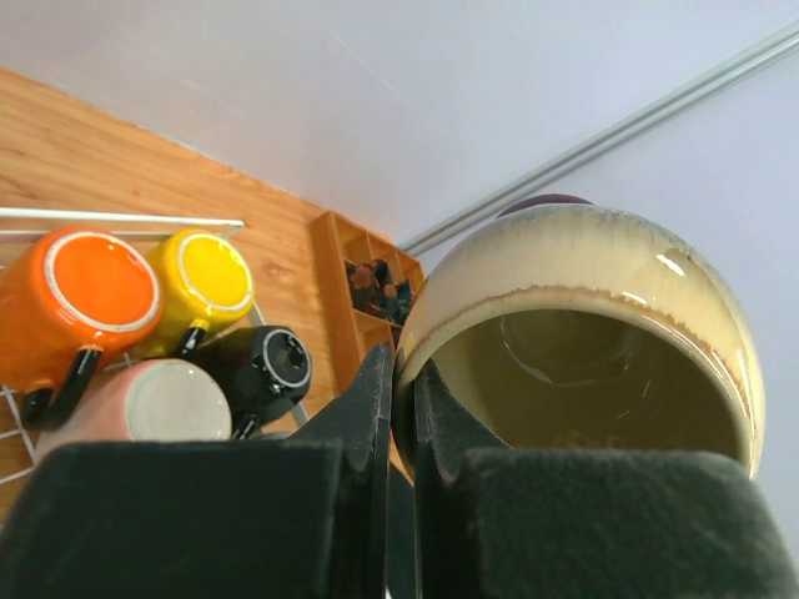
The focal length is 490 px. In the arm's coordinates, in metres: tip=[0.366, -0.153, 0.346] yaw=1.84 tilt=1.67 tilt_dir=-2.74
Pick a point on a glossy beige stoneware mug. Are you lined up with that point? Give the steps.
Glossy beige stoneware mug: at (572, 321)
Spot straight below the gripper: (404, 364)
Offset right in the image ≈ 0.036 m
Offset up in the image ≈ 0.023 m
Image right, in the arm's axes = (cos(yaw), sin(yaw)) = (cos(1.84), sin(1.84)) = (-0.266, 0.964)
Image up, in the arm's axes = (-sin(yaw), cos(yaw)) = (-0.964, -0.266)
Move = offset right × image right + offset up × image up = 0.036 × (-0.266, 0.964) + 0.023 × (-0.964, -0.266) = (-0.032, 0.029) m
Goal = tip + move = (0.366, -0.153) + (-0.032, 0.029) = (0.334, -0.124) m
Length of the move = √((-0.032)² + 0.029²) = 0.043 m
Lined up (within 0.02 m)? 0.043 ≥ 0.02, so no
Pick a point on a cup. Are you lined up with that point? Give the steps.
Cup: at (81, 293)
Spot straight below the gripper: (404, 364)
Offset right in the image ≈ -0.065 m
Offset up in the image ≈ 0.113 m
Image right, in the arm's axes = (cos(yaw), sin(yaw)) = (cos(1.84), sin(1.84)) = (-0.266, 0.964)
Image up, in the arm's axes = (-sin(yaw), cos(yaw)) = (-0.964, -0.266)
Move = offset right × image right + offset up × image up = -0.065 × (-0.266, 0.964) + 0.113 × (-0.964, -0.266) = (-0.092, -0.093) m
Goal = tip + move = (0.366, -0.153) + (-0.092, -0.093) = (0.274, -0.246) m
Length of the move = √((-0.092)² + (-0.093)²) = 0.131 m
Lined up (within 0.02 m)? 0.131 ≥ 0.02, so no
